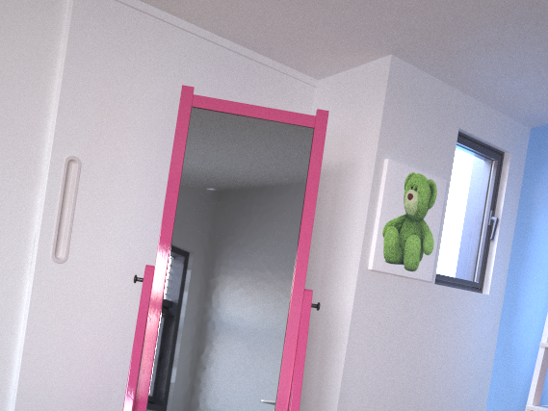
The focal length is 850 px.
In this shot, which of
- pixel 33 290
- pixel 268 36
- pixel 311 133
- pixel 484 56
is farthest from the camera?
pixel 484 56

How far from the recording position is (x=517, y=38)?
3.30m

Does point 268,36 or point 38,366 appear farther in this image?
point 268,36

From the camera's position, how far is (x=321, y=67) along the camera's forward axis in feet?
11.5

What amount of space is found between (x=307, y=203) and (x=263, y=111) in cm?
34

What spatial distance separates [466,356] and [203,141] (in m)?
1.86

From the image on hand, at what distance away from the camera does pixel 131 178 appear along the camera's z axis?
297cm

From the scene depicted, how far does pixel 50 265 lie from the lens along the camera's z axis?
8.99ft

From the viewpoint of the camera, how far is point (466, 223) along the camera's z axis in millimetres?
4016

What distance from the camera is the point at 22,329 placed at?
269cm

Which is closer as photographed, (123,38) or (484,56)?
(123,38)

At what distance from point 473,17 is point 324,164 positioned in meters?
0.82

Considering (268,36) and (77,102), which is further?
(268,36)

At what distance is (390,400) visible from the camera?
11.6 feet

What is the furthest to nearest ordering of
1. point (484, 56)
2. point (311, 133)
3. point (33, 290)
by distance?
1. point (484, 56)
2. point (311, 133)
3. point (33, 290)

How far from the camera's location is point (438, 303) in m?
3.77

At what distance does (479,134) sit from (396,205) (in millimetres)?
716

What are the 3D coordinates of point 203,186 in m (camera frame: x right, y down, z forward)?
(-0.23, -0.06, 2.79)

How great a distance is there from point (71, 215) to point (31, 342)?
43 cm

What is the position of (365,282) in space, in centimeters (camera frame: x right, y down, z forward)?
(36, 30, 336)

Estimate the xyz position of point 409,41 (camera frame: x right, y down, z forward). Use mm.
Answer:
(510, -608, 3302)

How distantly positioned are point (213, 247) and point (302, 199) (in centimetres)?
34

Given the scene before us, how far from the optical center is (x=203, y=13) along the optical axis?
3.05 m
